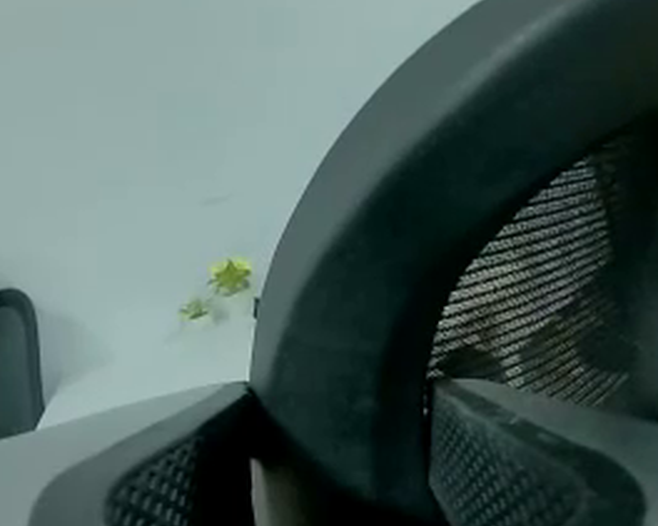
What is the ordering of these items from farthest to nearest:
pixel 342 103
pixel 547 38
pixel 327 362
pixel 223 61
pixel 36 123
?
pixel 342 103 → pixel 223 61 → pixel 36 123 → pixel 327 362 → pixel 547 38

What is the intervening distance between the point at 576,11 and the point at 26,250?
44.77 inches

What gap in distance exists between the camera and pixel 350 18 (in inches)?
49.42

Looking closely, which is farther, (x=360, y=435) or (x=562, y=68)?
(x=360, y=435)

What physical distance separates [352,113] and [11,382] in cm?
126.8

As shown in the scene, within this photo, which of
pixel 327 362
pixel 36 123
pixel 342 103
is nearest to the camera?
pixel 327 362

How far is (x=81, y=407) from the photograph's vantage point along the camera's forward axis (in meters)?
0.693

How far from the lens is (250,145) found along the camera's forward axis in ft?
3.613

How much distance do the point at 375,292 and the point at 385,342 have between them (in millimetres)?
14

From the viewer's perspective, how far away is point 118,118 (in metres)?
0.925

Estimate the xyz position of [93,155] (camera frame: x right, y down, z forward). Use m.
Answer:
(-0.636, -0.271, 0.902)

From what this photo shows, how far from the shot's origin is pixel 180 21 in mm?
980

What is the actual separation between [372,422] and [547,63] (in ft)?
0.340

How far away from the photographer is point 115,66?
90.8 cm

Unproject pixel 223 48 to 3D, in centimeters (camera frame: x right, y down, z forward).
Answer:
(-33.9, -66.3, 104.7)

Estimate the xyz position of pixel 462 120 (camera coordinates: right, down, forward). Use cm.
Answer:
(3.0, -3.1, 7.8)

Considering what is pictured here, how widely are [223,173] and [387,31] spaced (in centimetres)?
90.7

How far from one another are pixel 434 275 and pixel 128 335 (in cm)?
105.3

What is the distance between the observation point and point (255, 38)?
3.582ft

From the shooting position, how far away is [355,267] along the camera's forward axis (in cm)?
9.4

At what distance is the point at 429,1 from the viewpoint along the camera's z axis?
145.0cm

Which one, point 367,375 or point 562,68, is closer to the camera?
point 562,68
